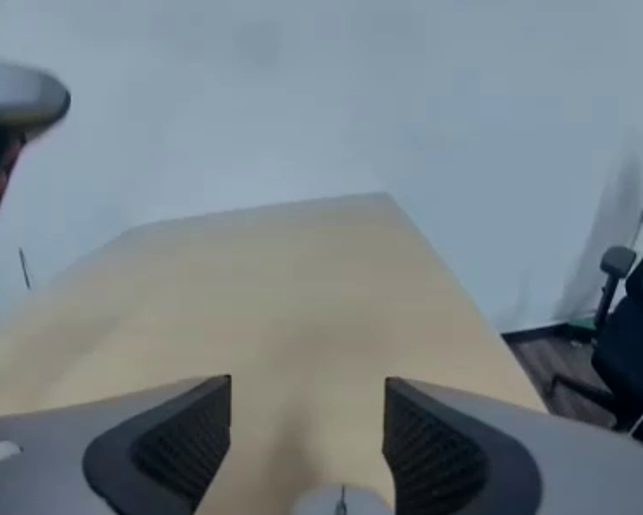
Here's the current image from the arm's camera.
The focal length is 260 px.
Give me the range from the camera to point (552, 291).
(A) 15.8 in
(B) 35.8 in
(C) 10.5 in
(D) 23.8 in
B
How much extra depth does point (514, 208) have over point (128, 294)?
(A) 15.1 in
(B) 29.1 in
A
does point (407, 33) sit closer to the lens than point (431, 273) does
(A) Yes
(B) No
B
Guess how far point (203, 147) is from the lens.
(A) 29.9 in
(B) 61.7 in
(C) 127.3 in
(D) 14.5 in
A
So how far away from us is point (552, 230) in this picture?
(A) 18.3 in
(B) 31.8 in
B
